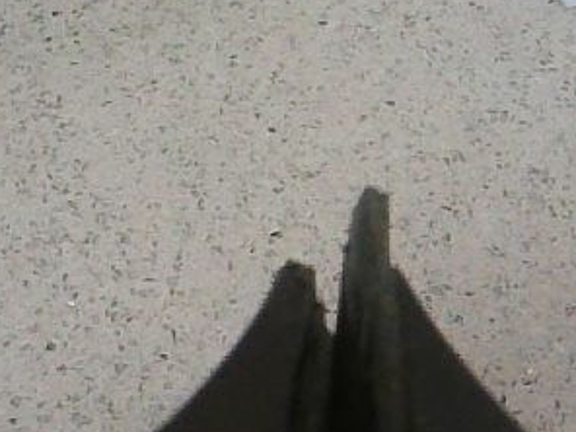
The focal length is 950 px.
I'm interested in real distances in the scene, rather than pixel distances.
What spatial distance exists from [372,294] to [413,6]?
0.24 metres

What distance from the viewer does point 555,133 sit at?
315 millimetres

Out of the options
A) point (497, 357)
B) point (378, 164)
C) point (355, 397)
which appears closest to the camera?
point (355, 397)

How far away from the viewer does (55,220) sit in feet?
1.00

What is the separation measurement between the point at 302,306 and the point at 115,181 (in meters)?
0.21

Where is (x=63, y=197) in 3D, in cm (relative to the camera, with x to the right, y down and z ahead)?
(-7.1, -0.6, 30.9)

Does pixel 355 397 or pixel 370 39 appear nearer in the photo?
pixel 355 397

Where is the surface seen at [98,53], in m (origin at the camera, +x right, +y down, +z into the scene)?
(-0.065, -0.056, 0.330)

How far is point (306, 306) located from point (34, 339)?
19.4 cm

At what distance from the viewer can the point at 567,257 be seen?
0.30 meters

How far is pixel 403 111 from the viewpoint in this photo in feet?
1.05

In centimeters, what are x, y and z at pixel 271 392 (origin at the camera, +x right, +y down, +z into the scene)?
(-0.1, 1.6, 9.1)

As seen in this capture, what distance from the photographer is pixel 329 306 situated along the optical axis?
295 millimetres

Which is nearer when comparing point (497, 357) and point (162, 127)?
point (497, 357)

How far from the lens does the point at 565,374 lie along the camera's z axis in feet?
0.93

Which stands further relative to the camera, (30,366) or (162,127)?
(162,127)

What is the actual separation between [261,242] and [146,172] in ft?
0.15

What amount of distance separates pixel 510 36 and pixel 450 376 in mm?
258

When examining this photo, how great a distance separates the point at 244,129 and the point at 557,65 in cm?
11.2

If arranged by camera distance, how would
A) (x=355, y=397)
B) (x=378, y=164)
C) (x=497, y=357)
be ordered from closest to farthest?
(x=355, y=397) < (x=497, y=357) < (x=378, y=164)

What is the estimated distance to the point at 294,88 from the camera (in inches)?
12.74

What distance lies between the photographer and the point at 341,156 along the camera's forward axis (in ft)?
1.03

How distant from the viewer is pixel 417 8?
336 mm
